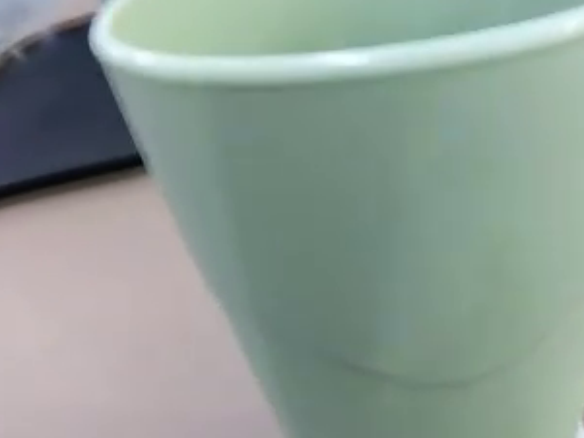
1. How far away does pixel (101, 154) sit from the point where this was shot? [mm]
Maybe 434 millimeters.
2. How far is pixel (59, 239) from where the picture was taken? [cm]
It's about 36.8 centimeters away.
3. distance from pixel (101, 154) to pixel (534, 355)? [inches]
~14.6 inches
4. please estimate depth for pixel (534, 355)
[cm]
The camera is 10.5 centimeters from pixel (534, 355).
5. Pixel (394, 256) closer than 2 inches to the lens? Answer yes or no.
No.
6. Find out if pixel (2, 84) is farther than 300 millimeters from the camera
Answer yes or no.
Yes.
